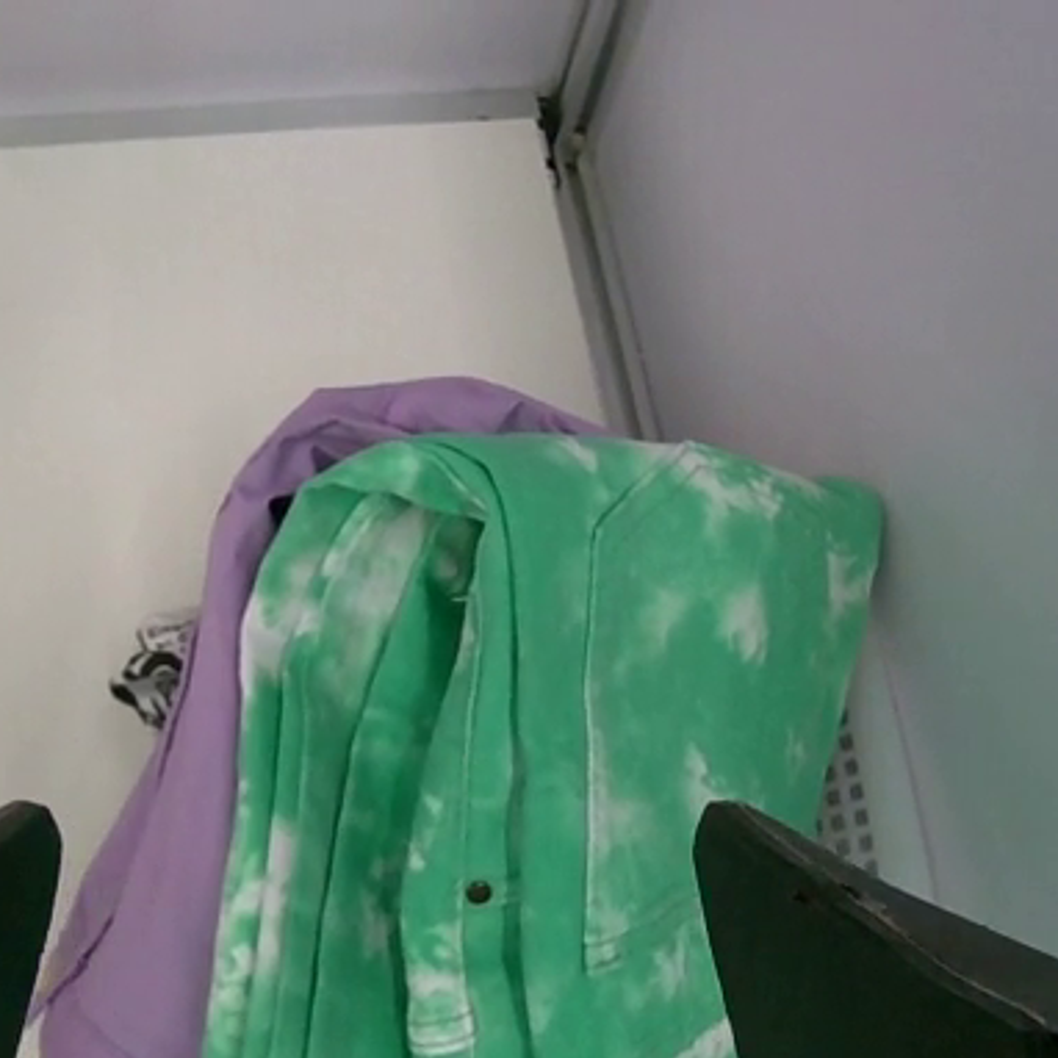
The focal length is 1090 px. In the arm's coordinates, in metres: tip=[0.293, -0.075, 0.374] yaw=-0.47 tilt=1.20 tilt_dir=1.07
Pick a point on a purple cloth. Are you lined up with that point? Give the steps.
Purple cloth: pixel (120, 1037)
Spot straight below the gripper: (328, 934)
Offset right in the image ≈ -0.064 m
Offset up in the image ≈ -0.029 m
Image right, in the arm's axes = (cos(yaw), sin(yaw)) = (cos(-0.47), sin(-0.47)) = (0.892, -0.453)
Image up, in the arm's axes = (-sin(yaw), cos(yaw)) = (0.453, 0.892)
Move = offset right × image right + offset up × image up = -0.064 × (0.892, -0.453) + (-0.029) × (0.453, 0.892) = (-0.070, 0.003) m
Goal = tip + move = (0.293, -0.075) + (-0.070, 0.003) = (0.223, -0.072) m
Length of the move = √((-0.070)² + 0.003²) = 0.070 m
Lined up (within 0.02 m)? 0.070 ≥ 0.02, so no
